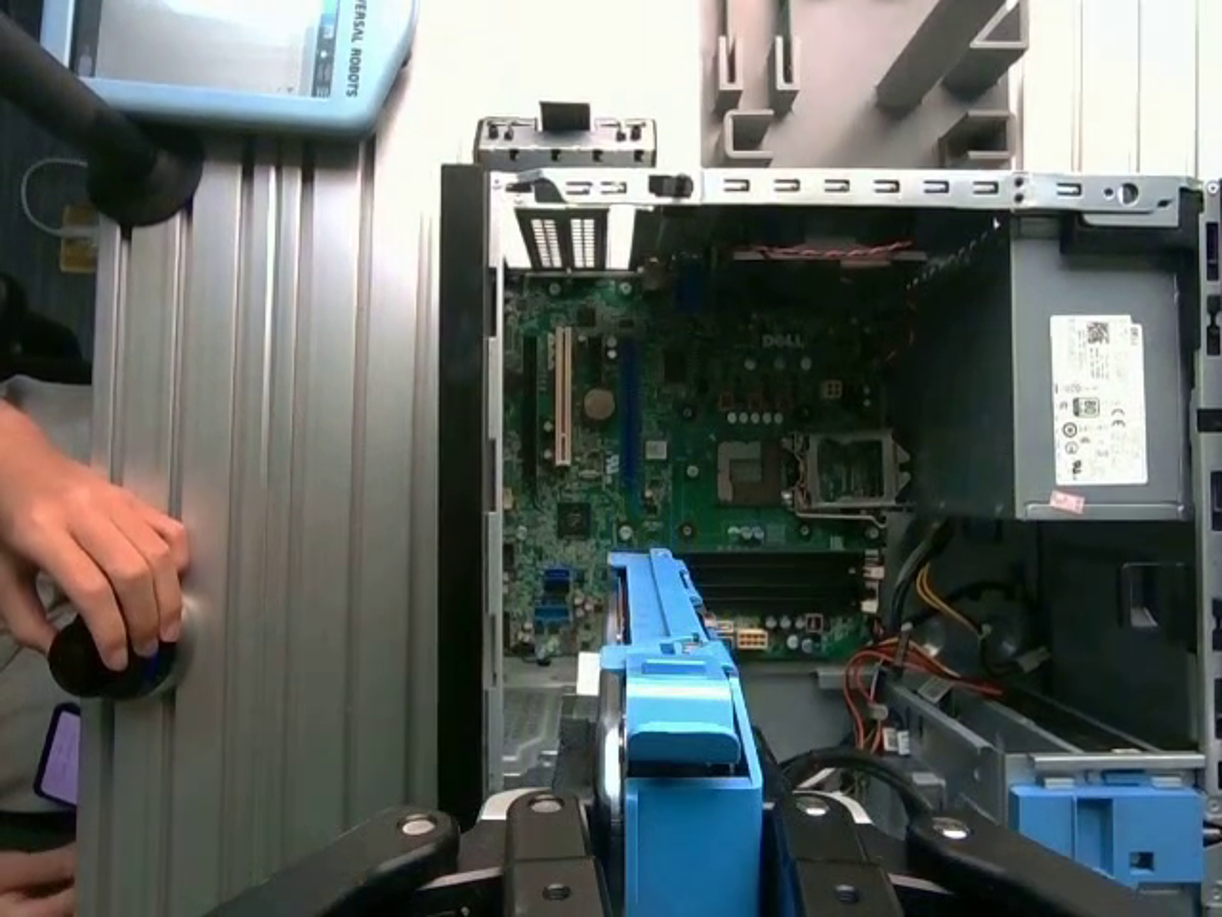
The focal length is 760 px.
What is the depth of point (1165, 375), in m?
0.342
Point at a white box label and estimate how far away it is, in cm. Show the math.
Position in the image: (1096, 348)
Endpoints: (1096, 316), (1102, 484)
Size in pixels = √((1102 − 1096)² + (484 − 316)²) = 168 px
Physical size ≈ 7.7 cm
Depth = focal length × physical size / size in pixels = 760 × 7.7 / 168 = 34.8 cm
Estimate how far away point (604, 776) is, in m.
0.123
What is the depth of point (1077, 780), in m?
0.334
